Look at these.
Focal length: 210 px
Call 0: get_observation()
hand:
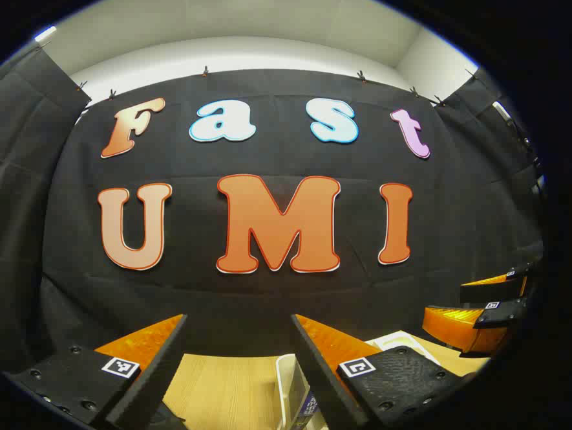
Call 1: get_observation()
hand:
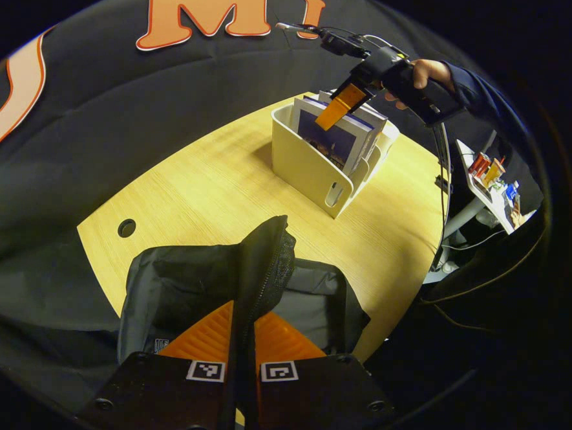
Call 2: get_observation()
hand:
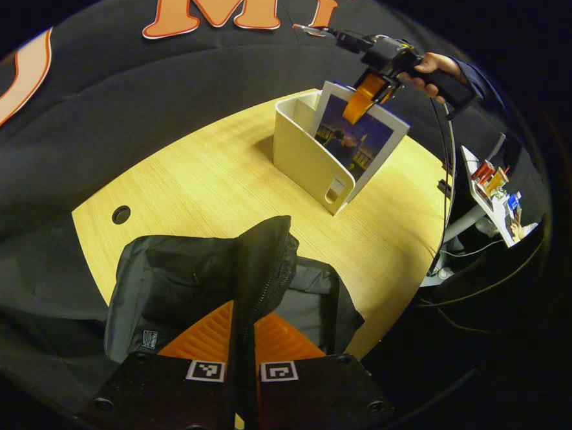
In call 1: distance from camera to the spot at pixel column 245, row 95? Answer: 23 inches
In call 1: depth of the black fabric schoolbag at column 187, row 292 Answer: 12 inches
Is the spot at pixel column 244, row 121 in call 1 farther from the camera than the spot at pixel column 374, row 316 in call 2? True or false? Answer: true
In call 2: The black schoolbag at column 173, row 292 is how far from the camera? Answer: 11 inches
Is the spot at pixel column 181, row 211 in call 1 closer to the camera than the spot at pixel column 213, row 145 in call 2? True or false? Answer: true
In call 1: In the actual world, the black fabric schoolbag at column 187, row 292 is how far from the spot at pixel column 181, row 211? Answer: 9 inches
